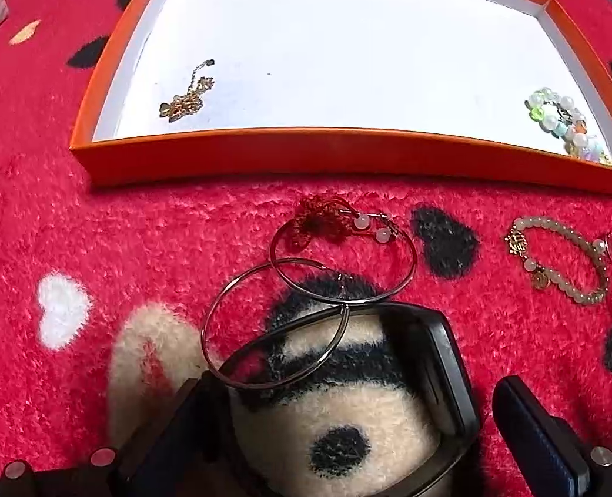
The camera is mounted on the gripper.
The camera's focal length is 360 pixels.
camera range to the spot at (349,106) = 15.8 centimeters
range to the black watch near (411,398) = 11.4 centimeters
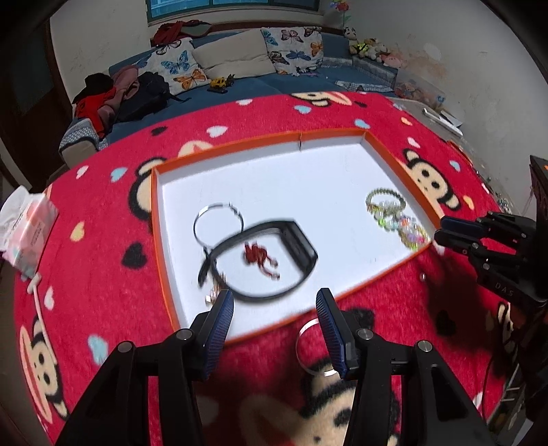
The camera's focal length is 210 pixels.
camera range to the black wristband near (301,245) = 17.3 centimeters
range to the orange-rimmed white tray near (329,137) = 26.2 centimeters
